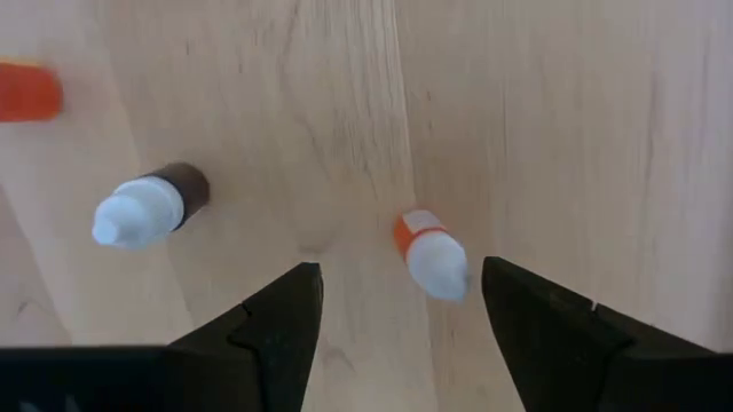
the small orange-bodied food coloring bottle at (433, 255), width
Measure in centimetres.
approximately 1.6 centimetres

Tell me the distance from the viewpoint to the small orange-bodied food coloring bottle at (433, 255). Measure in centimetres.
approximately 10.3 centimetres

